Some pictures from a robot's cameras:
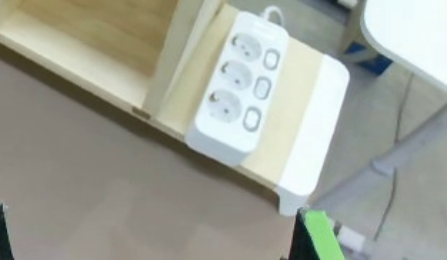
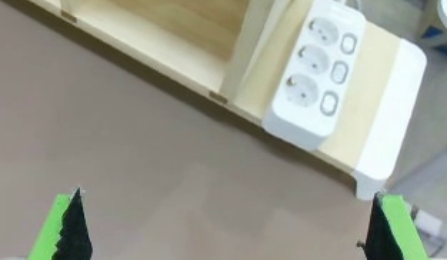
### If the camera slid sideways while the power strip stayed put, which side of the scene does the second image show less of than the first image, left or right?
right

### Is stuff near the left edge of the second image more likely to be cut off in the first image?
yes

